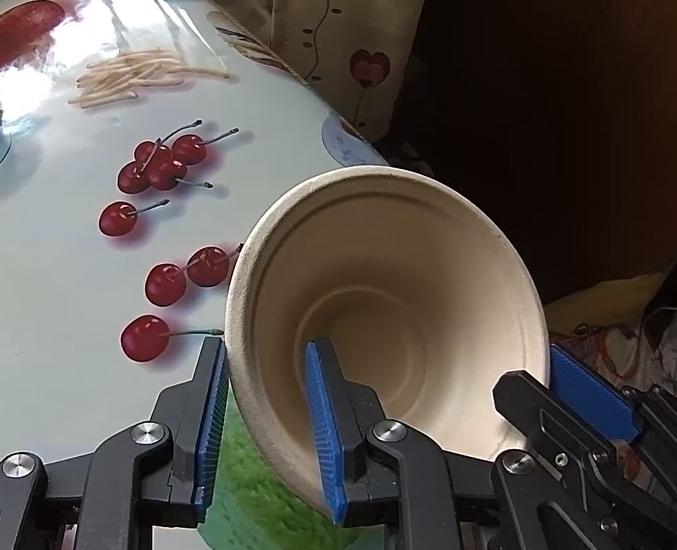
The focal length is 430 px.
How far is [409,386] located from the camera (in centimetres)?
18.2

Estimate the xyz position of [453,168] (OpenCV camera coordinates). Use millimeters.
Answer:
(255, -223, 885)

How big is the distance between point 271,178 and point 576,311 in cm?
74.8

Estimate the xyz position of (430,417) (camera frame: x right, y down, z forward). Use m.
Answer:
(0.041, 0.061, 0.173)

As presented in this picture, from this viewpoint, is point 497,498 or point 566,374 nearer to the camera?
point 497,498

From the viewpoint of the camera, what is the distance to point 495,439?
0.499 feet

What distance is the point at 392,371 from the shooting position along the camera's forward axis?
0.601 ft

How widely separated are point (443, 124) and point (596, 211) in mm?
365

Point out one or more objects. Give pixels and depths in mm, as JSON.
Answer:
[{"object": "bench", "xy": [22, 221], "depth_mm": 153}]

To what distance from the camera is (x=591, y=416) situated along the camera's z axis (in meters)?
0.15

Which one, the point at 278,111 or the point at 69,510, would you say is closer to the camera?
the point at 69,510

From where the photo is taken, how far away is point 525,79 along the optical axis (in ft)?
2.26

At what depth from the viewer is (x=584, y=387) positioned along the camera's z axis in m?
0.15

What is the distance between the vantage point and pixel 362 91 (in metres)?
0.42

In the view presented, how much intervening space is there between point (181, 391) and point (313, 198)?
8.3 cm

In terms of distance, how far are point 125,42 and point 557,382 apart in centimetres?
29.9

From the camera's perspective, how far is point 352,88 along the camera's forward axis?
1.365 ft

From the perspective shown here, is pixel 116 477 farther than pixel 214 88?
No
